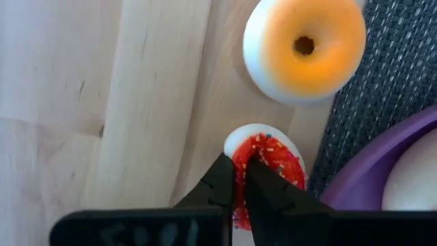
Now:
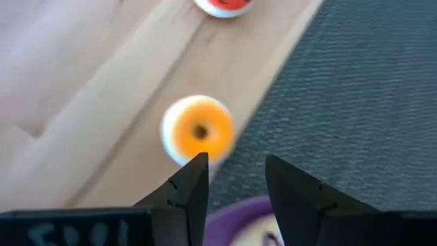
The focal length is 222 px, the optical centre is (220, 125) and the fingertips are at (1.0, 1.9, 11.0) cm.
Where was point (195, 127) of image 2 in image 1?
[296, 39]
